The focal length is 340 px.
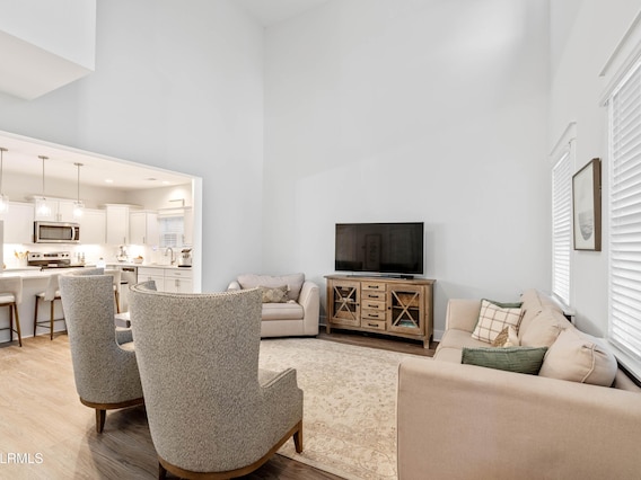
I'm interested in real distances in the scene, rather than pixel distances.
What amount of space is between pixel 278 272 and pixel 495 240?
334 cm

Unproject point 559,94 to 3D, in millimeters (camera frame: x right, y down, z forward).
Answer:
(2359, -1445, 3399)

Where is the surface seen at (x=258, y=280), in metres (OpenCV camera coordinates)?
(-0.95, 0.62, 5.23)

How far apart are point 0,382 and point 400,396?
11.9 ft

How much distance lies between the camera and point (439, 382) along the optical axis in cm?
145

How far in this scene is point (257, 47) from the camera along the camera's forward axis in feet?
19.5

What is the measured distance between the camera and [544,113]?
13.5ft

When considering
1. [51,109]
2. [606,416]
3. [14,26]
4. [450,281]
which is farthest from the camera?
[450,281]

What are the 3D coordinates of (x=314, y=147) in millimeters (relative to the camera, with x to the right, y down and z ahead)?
(-102, -1517, 5546)

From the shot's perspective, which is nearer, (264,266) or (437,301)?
(437,301)

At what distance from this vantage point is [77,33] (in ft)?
8.78

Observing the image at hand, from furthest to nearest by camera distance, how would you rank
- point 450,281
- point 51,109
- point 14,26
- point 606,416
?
point 450,281 > point 51,109 > point 14,26 > point 606,416

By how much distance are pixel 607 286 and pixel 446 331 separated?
165cm

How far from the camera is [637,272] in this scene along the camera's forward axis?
5.09 feet

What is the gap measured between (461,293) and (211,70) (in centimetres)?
476

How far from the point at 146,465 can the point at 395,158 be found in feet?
14.4

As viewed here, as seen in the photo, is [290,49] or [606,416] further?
[290,49]

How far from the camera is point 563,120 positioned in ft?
10.2

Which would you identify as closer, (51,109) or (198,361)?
(198,361)

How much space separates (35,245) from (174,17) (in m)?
5.10

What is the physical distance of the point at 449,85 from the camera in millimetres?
4610

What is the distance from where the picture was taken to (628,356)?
1567 millimetres

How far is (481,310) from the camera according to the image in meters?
3.23
